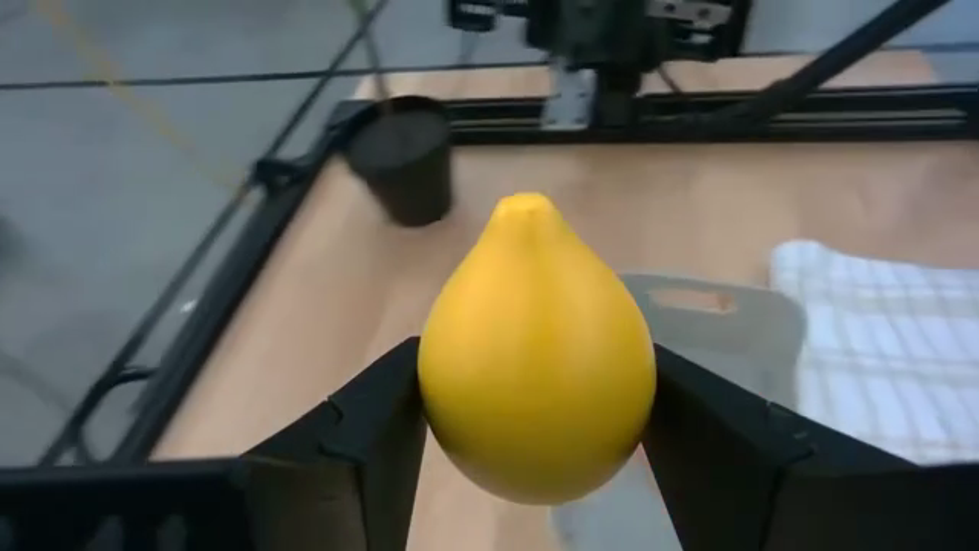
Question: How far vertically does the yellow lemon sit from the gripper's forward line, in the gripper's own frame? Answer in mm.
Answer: 18 up

